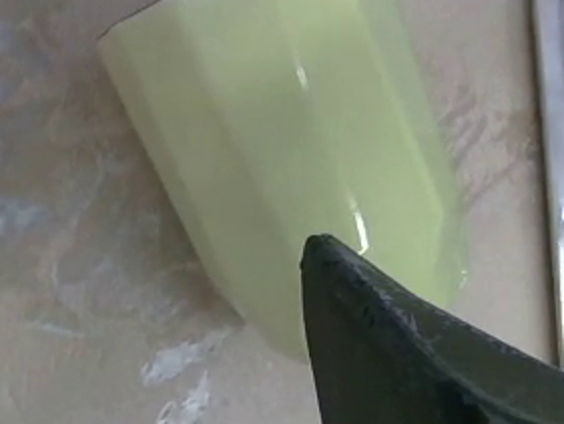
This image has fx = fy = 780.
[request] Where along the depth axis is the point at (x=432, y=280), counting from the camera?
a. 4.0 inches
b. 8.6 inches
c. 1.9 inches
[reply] b
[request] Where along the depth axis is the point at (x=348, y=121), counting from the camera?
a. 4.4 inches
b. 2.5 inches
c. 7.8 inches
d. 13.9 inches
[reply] c
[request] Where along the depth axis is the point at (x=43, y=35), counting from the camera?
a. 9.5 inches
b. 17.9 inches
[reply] a
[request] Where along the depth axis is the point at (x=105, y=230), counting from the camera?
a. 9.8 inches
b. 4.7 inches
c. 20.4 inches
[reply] a
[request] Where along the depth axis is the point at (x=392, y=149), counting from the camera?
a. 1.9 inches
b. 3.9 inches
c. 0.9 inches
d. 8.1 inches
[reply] d
